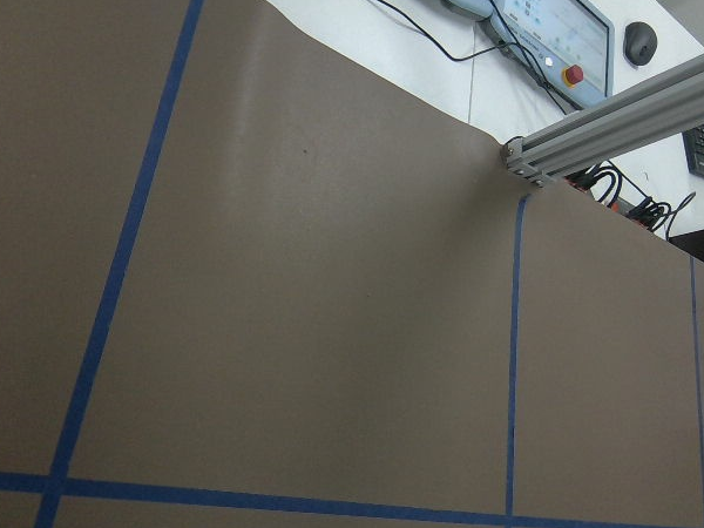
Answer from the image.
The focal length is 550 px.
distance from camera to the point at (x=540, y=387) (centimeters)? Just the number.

58.7

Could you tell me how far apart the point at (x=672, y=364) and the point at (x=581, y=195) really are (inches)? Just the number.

10.9

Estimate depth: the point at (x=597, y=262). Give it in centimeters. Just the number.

69.7

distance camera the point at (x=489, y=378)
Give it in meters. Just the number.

0.548

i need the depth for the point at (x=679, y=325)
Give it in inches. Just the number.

30.9

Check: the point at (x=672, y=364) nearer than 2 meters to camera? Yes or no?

Yes

